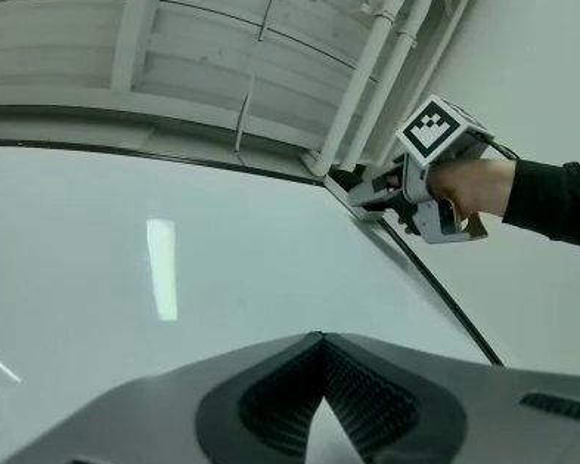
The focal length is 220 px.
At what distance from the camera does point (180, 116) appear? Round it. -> 109 cm
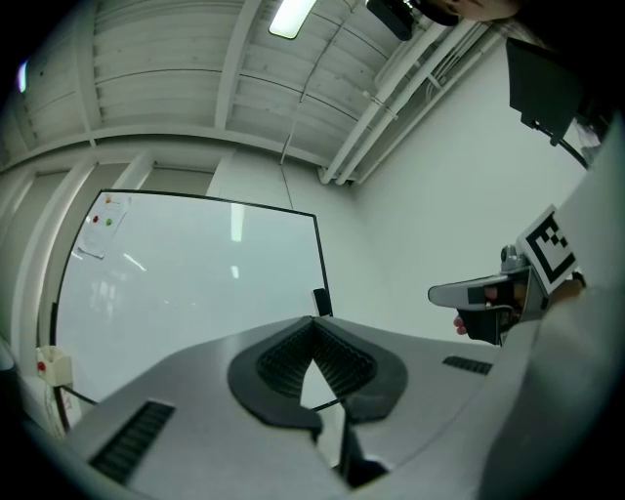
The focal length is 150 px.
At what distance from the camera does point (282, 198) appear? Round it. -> 125 cm
